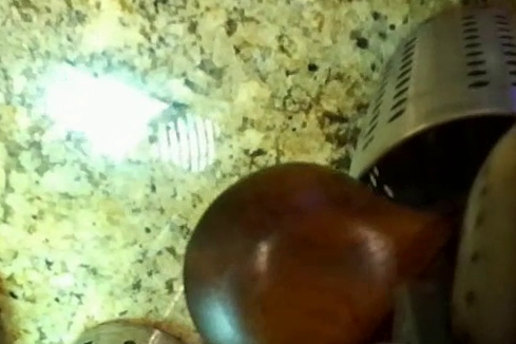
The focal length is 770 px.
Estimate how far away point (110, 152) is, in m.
0.486
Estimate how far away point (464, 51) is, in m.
0.333
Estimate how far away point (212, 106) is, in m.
0.462
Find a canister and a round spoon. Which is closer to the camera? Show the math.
Canister: pixel (486, 69), depth ≈ 30.5 cm
Round spoon: pixel (297, 265), depth ≈ 24.3 cm
Depths: 24.3 < 30.5
Closer: round spoon
